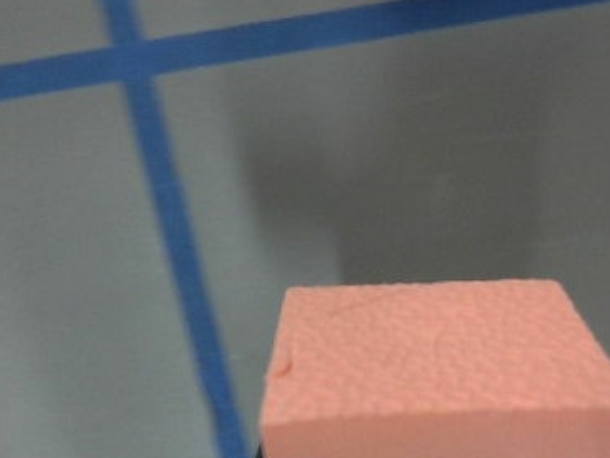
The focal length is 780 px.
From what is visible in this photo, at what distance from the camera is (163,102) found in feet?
0.761

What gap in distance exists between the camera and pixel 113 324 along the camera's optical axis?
0.805 feet

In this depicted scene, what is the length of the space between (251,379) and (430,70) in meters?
0.110

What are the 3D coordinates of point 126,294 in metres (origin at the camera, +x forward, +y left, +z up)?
(0.243, 0.054, -0.020)

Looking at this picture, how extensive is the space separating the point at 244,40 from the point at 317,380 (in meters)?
0.130

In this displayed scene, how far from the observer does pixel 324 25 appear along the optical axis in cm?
22.6

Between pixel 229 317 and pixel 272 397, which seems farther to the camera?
pixel 229 317

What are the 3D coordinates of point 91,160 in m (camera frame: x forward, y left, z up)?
(0.236, 0.062, 0.020)

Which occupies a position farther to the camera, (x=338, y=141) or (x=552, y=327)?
(x=338, y=141)

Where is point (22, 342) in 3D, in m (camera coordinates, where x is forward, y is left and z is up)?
(0.247, 0.087, -0.035)

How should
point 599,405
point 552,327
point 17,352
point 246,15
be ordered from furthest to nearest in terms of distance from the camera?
point 17,352 → point 246,15 → point 552,327 → point 599,405

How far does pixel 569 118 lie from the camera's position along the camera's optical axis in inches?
8.99

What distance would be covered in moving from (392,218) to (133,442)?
0.110 meters

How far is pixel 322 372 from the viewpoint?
0.420 feet

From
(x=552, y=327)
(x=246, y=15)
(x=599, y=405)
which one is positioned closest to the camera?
(x=599, y=405)

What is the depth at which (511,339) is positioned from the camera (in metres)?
0.134

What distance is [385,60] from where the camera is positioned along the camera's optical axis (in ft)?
0.746

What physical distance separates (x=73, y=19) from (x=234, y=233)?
2.95 inches

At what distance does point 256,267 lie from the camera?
0.789 feet

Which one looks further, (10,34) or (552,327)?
(10,34)

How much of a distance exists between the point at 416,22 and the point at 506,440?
145 millimetres

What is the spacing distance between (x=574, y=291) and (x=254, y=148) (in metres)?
0.109

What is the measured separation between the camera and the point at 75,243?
24.1 centimetres
